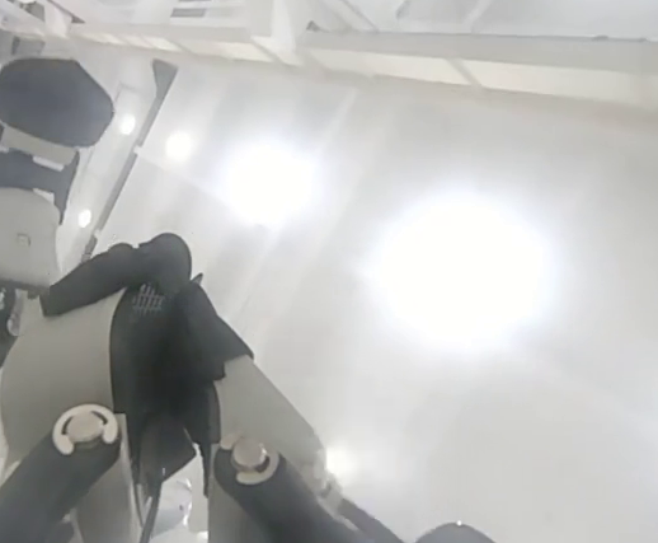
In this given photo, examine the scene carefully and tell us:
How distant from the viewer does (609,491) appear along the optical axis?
12.760 ft

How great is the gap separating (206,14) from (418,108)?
270.8 cm

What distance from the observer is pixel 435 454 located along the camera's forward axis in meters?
4.334

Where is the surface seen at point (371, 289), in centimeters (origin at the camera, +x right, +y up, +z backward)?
(26.8, -16.7, -486.4)

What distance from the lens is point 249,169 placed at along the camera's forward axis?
582.9cm

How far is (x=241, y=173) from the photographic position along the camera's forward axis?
582.5 cm

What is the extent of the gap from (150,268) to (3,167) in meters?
0.192

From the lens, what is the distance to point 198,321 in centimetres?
11.3

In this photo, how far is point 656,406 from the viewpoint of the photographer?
3.943 m

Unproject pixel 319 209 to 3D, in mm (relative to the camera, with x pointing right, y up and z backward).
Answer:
(-164, 543, -5327)

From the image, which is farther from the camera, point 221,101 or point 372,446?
point 221,101

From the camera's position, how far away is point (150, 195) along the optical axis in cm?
633.0

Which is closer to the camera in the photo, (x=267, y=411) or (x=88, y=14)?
(x=267, y=411)

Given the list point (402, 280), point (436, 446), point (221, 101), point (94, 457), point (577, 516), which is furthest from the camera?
point (221, 101)

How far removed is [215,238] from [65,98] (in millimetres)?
5557

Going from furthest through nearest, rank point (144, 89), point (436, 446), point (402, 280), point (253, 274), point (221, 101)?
1. point (144, 89)
2. point (221, 101)
3. point (253, 274)
4. point (402, 280)
5. point (436, 446)

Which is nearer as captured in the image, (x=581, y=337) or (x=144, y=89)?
(x=581, y=337)

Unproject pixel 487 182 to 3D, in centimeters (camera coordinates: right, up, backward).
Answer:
(107.8, 63.9, -478.9)

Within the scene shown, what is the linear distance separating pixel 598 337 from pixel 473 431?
97.9 cm

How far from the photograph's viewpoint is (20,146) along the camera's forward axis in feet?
0.848

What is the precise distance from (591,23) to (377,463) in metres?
3.444

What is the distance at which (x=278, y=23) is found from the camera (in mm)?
5685

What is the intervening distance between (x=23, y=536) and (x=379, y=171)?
5.197m
